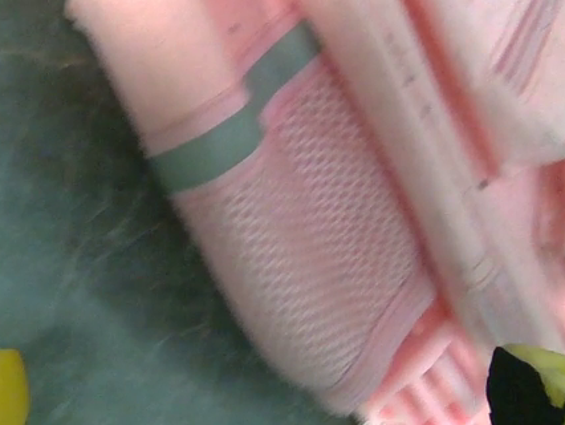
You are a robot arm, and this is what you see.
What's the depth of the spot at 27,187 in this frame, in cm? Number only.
12.6
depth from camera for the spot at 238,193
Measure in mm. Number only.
113
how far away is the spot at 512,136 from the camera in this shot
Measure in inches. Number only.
5.7
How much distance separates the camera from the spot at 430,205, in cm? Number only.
13.7
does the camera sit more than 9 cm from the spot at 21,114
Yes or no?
yes
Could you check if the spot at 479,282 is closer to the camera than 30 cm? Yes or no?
yes
